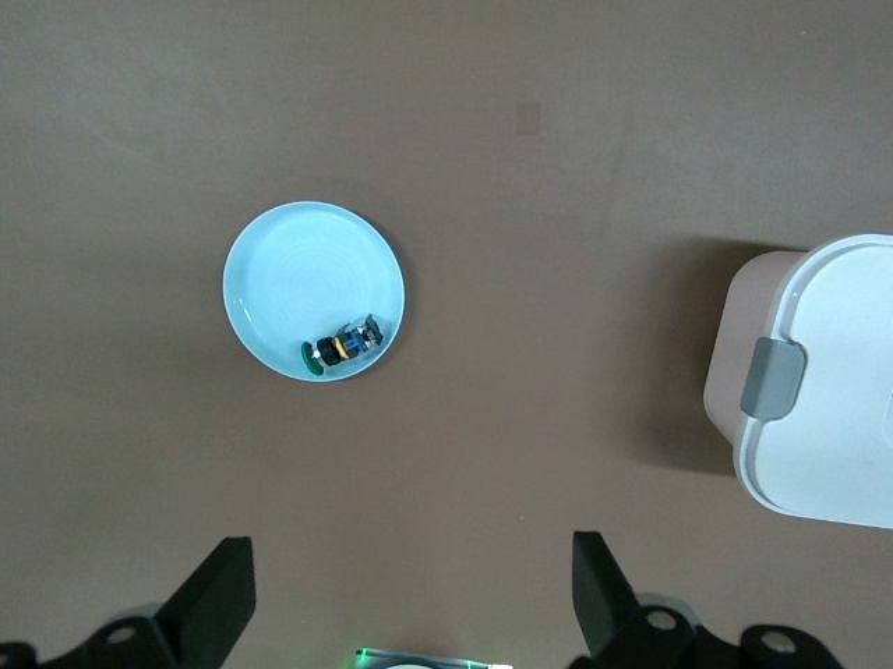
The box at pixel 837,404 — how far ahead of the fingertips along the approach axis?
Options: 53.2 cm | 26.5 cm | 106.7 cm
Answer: 26.5 cm
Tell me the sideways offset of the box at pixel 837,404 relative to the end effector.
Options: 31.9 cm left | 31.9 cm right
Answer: 31.9 cm right
